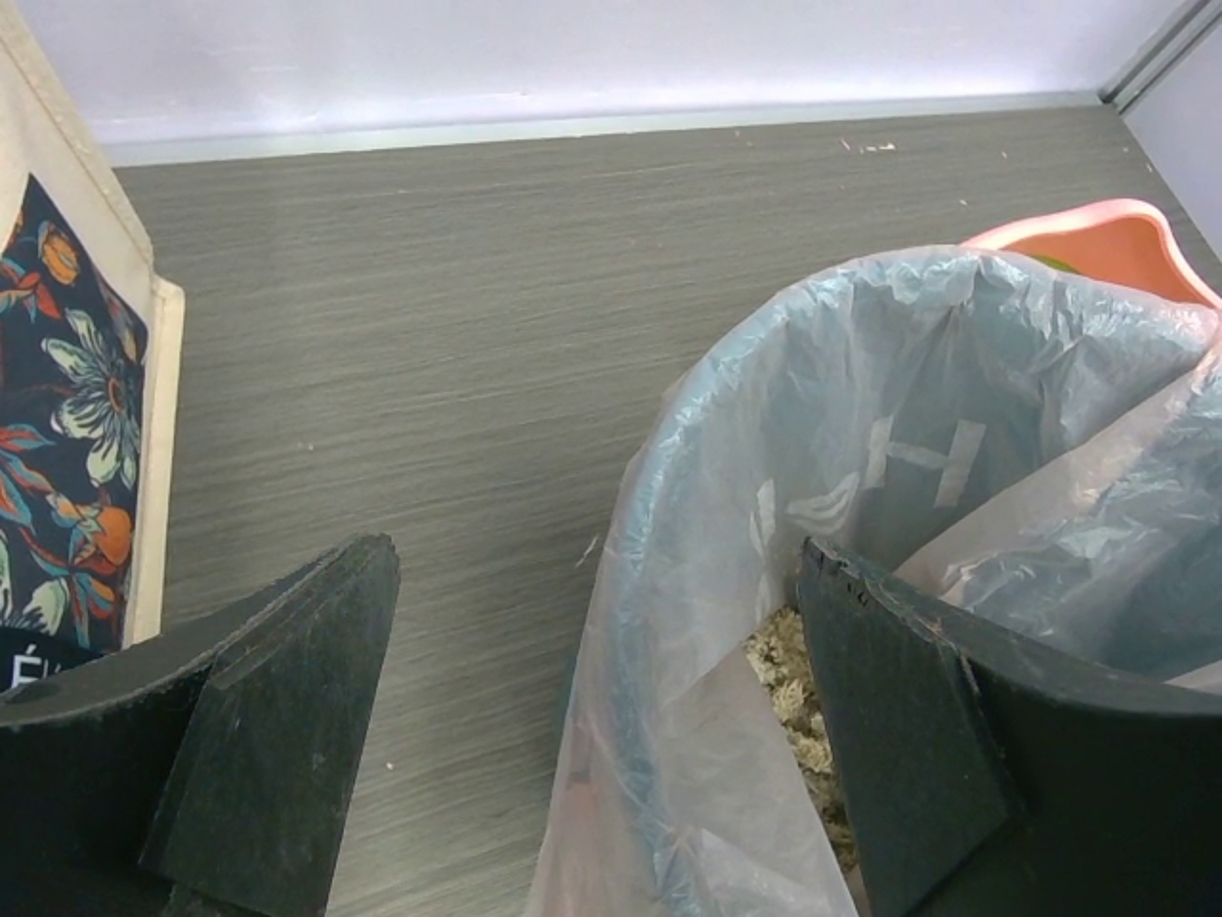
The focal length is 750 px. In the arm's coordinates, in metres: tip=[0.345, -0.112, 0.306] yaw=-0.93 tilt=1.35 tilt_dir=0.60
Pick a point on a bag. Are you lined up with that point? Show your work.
Bag: at (919, 400)
Spot straight below the gripper: (586, 572)
Gap right in the picture ~ 0.124 m
Gap up in the picture ~ 0.085 m
Picture right, in the arm's axes = (cos(yaw), sin(yaw)) = (cos(-0.93), sin(-0.93)) = (0.598, -0.802)
Picture up, in the arm's axes = (-sin(yaw), cos(yaw)) = (0.802, 0.598)
Move = gap right * picture right + gap up * picture up = 0.124 * (0.598, -0.802) + 0.085 * (0.802, 0.598) = (0.142, -0.049) m
Goal = tip + move = (0.345, -0.112) + (0.142, -0.049) = (0.487, -0.161) m
Length of the move = sqrt(0.142**2 + (-0.049)**2) = 0.150 m
Lined up (within 0.02 m)? 0.150 >= 0.02, so no
